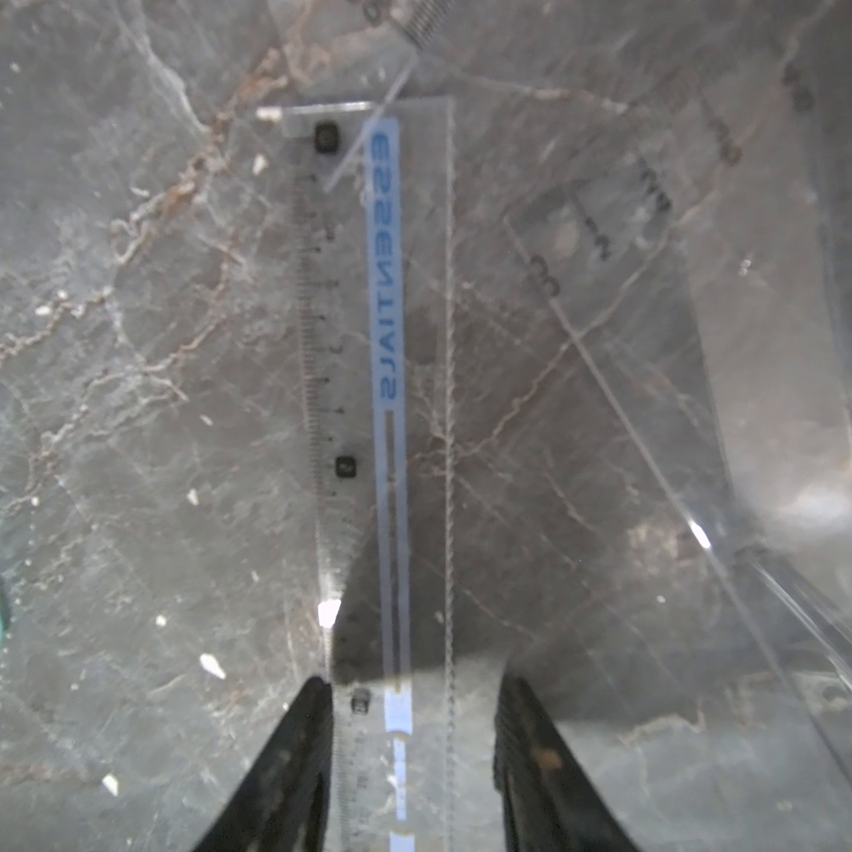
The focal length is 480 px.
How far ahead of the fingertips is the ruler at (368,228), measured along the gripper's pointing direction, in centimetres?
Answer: 2.1
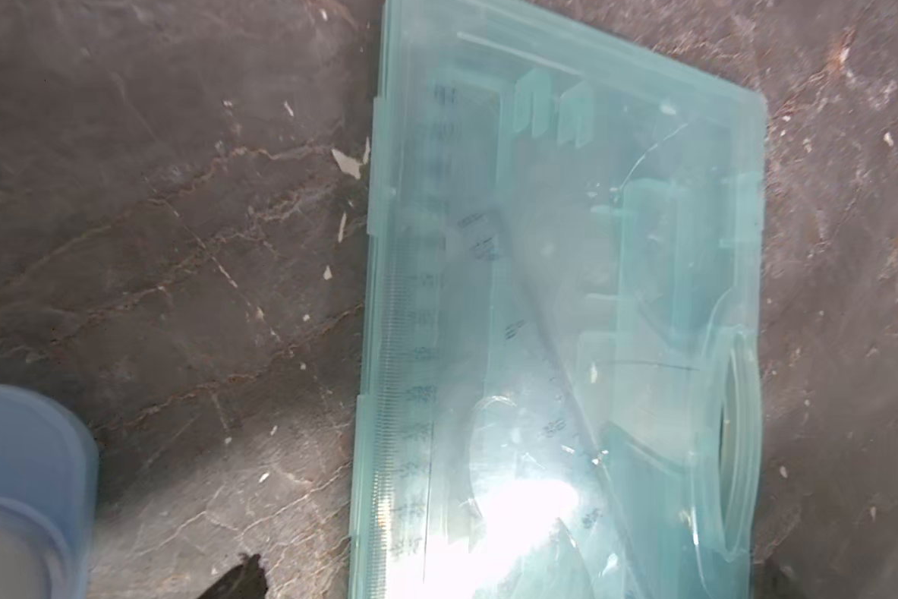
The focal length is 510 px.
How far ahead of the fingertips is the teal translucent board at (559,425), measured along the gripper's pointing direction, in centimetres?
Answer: 7.8
